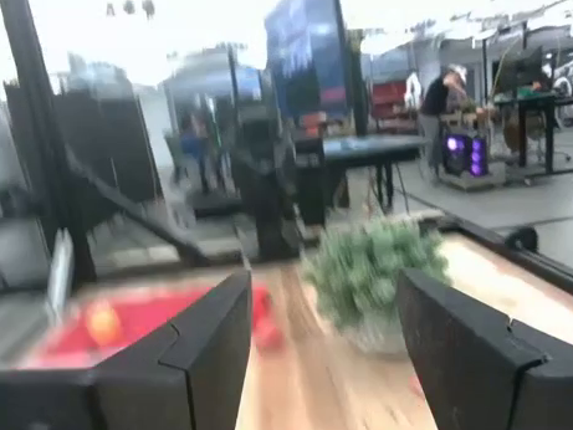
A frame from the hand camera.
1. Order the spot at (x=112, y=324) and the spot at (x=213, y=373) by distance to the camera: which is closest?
the spot at (x=213, y=373)
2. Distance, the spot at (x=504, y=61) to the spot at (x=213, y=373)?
536 cm
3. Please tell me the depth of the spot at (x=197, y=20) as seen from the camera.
286 cm
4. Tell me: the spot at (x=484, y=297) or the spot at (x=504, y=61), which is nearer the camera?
the spot at (x=484, y=297)
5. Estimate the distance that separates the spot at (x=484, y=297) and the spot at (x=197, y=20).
291 cm
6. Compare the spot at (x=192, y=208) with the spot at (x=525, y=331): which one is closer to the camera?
the spot at (x=525, y=331)
